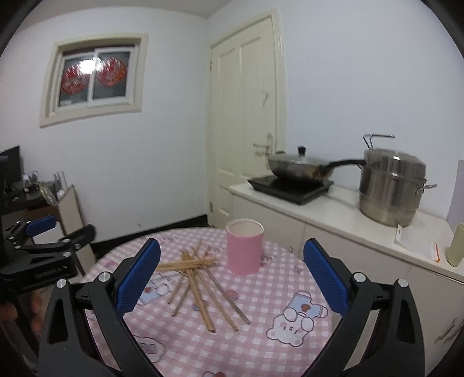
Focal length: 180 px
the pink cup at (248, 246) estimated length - 13 centimeters
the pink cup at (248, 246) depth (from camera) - 36 centimeters
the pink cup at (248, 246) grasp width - 8 centimeters
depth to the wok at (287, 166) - 67 centimeters
